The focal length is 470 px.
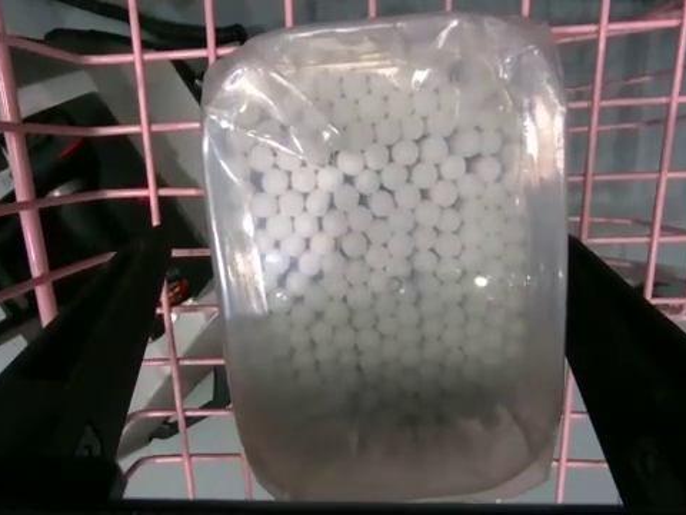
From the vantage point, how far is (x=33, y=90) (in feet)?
1.847

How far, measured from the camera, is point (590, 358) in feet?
0.346

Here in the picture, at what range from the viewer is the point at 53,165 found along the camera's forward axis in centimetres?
60.7

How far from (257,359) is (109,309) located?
32 mm

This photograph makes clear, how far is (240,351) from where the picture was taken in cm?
9.6

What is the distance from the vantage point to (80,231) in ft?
2.016

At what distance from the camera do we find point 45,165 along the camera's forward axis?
611 mm

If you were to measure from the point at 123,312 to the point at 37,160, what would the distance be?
0.647 m

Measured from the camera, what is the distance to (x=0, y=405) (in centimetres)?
6.8

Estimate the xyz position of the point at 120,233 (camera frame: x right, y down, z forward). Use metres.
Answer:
(-0.308, -0.032, 0.625)

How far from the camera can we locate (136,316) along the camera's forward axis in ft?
0.345

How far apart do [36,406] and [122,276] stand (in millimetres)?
38

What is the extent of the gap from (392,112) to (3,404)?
82mm

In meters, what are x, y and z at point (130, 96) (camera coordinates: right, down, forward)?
(-0.262, -0.197, 0.558)

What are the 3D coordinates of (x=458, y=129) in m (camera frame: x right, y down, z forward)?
(0.021, -0.024, 0.091)

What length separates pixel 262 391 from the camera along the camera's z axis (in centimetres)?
9.8
